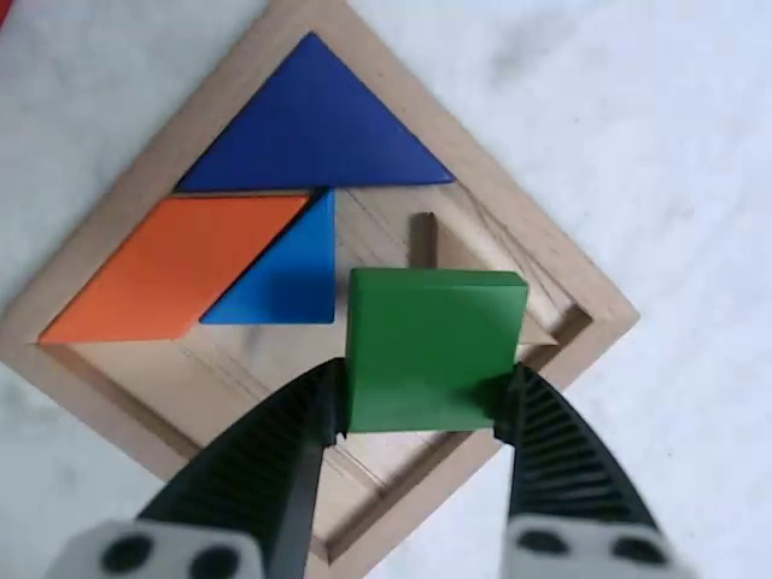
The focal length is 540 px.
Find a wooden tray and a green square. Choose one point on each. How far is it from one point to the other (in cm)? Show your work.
Wooden tray: pixel (579, 308), depth ≈ 15.4 cm
Green square: pixel (434, 344), depth ≈ 11.8 cm
Offset across the image ≈ 4.4 cm
Depth offset = 15.4 - 11.8 = 3.6 cm
Total distance = sqrt(offset across the image^2 + depth offset^2) = sqrt(4.4^2 + 3.6^2) = 5.7 cm
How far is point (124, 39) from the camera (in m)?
0.126
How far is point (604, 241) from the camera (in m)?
0.150
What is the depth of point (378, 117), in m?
0.132
